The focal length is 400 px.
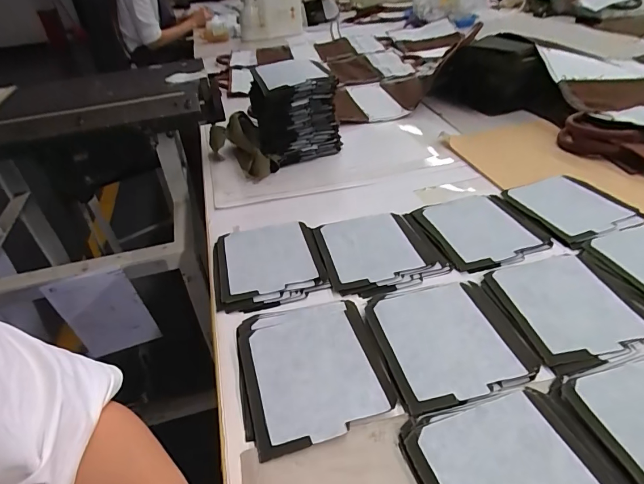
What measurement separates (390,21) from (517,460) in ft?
5.59

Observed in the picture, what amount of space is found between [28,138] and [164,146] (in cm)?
21.9

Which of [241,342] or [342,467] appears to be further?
[241,342]

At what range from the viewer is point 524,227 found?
54.5 cm

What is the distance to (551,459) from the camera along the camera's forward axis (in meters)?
0.31

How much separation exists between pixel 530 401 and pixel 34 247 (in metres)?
1.11

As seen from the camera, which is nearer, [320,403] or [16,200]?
[320,403]

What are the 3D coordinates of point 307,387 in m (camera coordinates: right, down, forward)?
(-0.014, 0.136, 0.370)

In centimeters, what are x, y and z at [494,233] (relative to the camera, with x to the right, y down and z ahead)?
(22.6, -1.1, 54.0)

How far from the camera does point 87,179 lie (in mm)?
1171

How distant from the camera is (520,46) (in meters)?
0.85

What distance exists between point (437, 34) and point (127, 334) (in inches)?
55.97

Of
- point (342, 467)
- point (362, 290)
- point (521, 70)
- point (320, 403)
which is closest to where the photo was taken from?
point (342, 467)

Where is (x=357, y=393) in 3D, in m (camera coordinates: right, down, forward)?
(0.032, 0.138, 0.363)

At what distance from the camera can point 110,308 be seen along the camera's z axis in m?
0.76

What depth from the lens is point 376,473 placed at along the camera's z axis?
31.3 centimetres

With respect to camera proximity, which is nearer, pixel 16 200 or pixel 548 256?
pixel 548 256

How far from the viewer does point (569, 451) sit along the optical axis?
31.6 centimetres

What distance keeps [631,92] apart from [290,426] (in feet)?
3.10

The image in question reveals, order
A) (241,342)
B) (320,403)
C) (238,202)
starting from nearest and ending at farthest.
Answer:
(320,403) < (241,342) < (238,202)

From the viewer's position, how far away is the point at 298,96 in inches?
26.72

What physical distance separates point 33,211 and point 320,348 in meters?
0.94

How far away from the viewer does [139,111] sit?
676 millimetres
